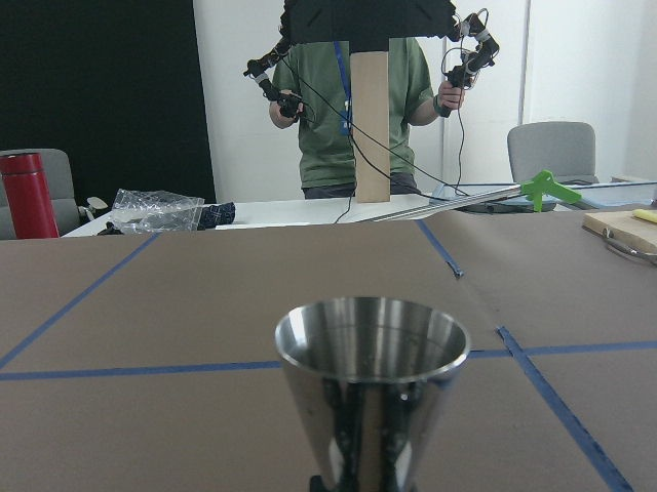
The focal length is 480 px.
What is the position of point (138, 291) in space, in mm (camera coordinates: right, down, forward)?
(-208, 47, 519)

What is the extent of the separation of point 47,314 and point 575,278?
0.532 meters

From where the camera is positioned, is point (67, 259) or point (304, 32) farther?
point (304, 32)

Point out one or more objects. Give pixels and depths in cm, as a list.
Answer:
- person [320,138]: 164.4 cm
- jigger [372,380]: 12.8 cm

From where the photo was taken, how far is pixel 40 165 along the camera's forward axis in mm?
811

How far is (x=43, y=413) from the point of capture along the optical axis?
0.319 m

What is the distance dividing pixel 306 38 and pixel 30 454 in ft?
3.751

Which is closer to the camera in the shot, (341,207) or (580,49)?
(341,207)

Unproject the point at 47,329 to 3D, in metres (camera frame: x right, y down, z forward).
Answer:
(-0.261, 0.075, 0.442)

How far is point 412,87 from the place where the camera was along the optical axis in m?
1.684

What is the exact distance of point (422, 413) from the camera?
0.135 meters

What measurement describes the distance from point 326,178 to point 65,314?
1.256 metres

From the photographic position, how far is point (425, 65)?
1677 millimetres

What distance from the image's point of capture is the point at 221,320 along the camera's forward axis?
0.441 m

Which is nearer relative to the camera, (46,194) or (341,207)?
(46,194)

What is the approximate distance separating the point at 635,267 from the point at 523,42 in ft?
7.712

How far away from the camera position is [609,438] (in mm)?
267

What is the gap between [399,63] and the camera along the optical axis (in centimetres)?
162.9
